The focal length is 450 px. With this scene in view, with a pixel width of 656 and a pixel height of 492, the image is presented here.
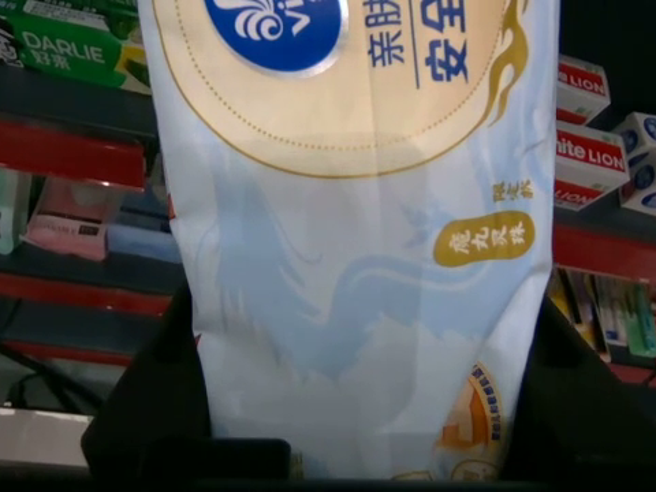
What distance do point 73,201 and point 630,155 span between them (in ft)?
2.354

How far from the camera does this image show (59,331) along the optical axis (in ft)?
3.367

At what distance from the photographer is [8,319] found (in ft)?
3.307

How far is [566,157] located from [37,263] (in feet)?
2.322

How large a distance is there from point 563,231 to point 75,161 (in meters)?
0.392

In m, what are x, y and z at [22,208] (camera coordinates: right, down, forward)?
(-0.464, -0.057, 0.662)

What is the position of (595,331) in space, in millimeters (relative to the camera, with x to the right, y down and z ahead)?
(494, 159, 852)

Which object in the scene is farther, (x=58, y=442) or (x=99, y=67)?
(x=58, y=442)

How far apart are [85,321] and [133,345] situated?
127mm

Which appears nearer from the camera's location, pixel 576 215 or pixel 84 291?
pixel 576 215

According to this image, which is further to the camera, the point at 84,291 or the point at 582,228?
the point at 84,291

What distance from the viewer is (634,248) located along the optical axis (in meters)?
0.400

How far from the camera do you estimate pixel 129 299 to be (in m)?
0.704

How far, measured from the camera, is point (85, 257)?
0.682 m

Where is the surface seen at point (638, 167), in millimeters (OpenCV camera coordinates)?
(259, -66, 385)

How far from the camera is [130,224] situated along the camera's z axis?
690mm

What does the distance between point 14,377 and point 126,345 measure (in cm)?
27.3

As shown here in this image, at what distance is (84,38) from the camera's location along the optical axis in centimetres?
29.2

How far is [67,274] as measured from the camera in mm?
674

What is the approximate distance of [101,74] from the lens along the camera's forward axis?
0.314 metres

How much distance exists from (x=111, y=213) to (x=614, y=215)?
2.154 ft
